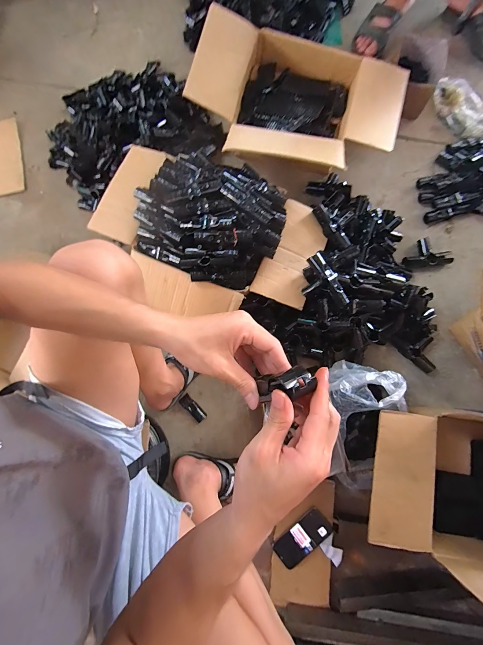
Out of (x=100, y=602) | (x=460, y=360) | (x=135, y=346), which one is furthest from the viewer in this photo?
(x=460, y=360)

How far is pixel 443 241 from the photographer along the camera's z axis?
2.746 ft

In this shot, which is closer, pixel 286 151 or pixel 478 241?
pixel 286 151

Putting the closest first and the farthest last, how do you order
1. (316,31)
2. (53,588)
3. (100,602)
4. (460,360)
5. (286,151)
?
(53,588) → (100,602) → (286,151) → (460,360) → (316,31)

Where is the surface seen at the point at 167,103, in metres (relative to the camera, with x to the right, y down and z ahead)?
(-0.227, -0.670, 0.836)

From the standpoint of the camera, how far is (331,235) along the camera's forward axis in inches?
27.17

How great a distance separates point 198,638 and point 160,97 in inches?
46.17

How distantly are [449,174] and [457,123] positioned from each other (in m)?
0.214

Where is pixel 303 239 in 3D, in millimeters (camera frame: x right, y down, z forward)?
(157, -209, 692)

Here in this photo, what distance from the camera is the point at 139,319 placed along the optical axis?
0.945 feet

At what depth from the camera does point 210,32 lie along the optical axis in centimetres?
67.0

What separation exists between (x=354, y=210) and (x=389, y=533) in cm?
78.5

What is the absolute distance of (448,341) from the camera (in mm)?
786

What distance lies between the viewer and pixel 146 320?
0.290 meters

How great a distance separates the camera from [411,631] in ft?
2.090

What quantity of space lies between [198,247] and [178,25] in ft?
2.935

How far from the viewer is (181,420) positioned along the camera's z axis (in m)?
0.730

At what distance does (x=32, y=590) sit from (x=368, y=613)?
2.545ft

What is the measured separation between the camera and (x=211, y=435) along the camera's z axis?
2.345ft

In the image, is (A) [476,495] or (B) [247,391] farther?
(A) [476,495]

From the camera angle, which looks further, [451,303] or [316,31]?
[316,31]

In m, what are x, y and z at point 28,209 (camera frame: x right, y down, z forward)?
(-0.686, -0.362, 0.879)

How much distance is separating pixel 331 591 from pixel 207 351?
2.486 feet
